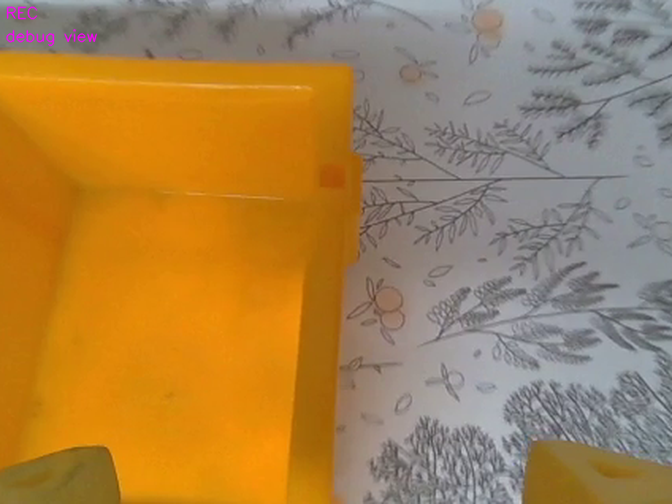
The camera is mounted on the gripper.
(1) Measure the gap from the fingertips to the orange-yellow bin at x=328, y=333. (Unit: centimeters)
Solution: Estimated at 5.7 cm.
